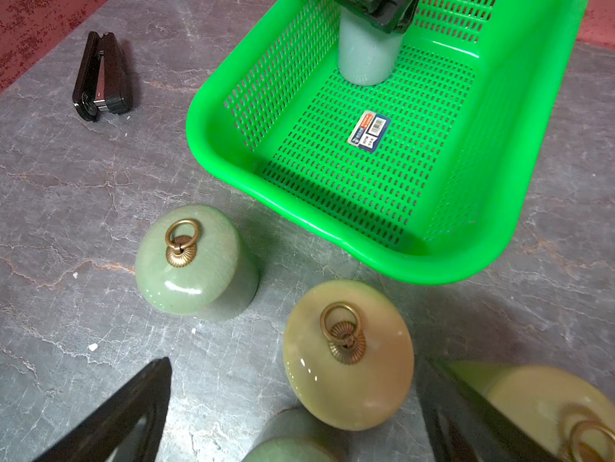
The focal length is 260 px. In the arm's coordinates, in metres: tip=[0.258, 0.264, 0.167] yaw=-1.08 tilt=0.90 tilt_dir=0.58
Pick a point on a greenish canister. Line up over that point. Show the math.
Greenish canister: at (195, 260)
Spot straight below the gripper: (302, 368)
Error right in the image ≈ -0.073 m
Error up in the image ≈ 0.062 m
Image right, in the arm's axes = (cos(yaw), sin(yaw)) = (cos(-1.08), sin(-1.08)) = (0.471, -0.882)
Image up, in the arm's axes = (-sin(yaw), cos(yaw)) = (0.882, 0.471)
Move = error right · image right + error up · image up = -0.073 · (0.471, -0.882) + 0.062 · (0.882, 0.471) = (0.020, 0.094) m
Target = tip + move = (0.258, 0.264) + (0.020, 0.094) = (0.278, 0.358) m
Distance to move = √(0.020² + 0.094²) = 0.096 m
Lined up already (within 0.02 m)? 0.096 ≥ 0.02, so no
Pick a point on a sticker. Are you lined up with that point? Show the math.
Sticker: at (372, 126)
Spot straight below the gripper: (302, 368)
Error right in the image ≈ 0.085 m
Error up in the image ≈ 0.248 m
Image right, in the arm's axes = (cos(yaw), sin(yaw)) = (cos(-1.08), sin(-1.08)) = (0.471, -0.882)
Image up, in the arm's axes = (-sin(yaw), cos(yaw)) = (0.882, 0.471)
Move = error right · image right + error up · image up = 0.085 · (0.471, -0.882) + 0.248 · (0.882, 0.471) = (0.259, 0.042) m
Target = tip + move = (0.258, 0.264) + (0.259, 0.042) = (0.517, 0.306) m
Distance to move = √(0.259² + 0.042²) = 0.262 m
Lined up (within 0.02 m)? 0.262 ≥ 0.02, so no
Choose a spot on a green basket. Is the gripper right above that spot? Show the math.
Green basket: at (418, 206)
Spot straight below the gripper: (302, 368)
Error right in the image ≈ 0.121 m
Error up in the image ≈ 0.144 m
Image right, in the arm's axes = (cos(yaw), sin(yaw)) = (cos(-1.08), sin(-1.08)) = (0.471, -0.882)
Image up, in the arm's axes = (-sin(yaw), cos(yaw)) = (0.882, 0.471)
Move = error right · image right + error up · image up = 0.121 · (0.471, -0.882) + 0.144 · (0.882, 0.471) = (0.184, -0.039) m
Target = tip + move = (0.258, 0.264) + (0.184, -0.039) = (0.442, 0.225) m
Distance to move = √(0.184² + (-0.039)²) = 0.188 m
Lined up (within 0.02 m)? 0.188 ≥ 0.02, so no
